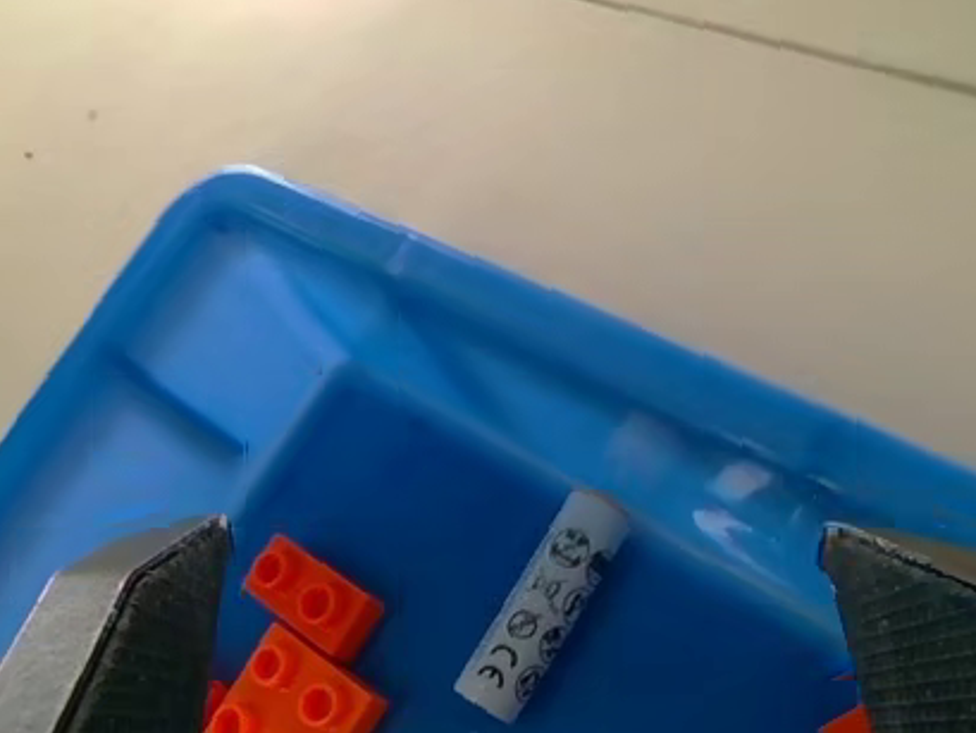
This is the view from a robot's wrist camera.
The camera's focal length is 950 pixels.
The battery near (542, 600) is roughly 1.3 cm across.
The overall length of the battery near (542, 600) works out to 4.7 cm.
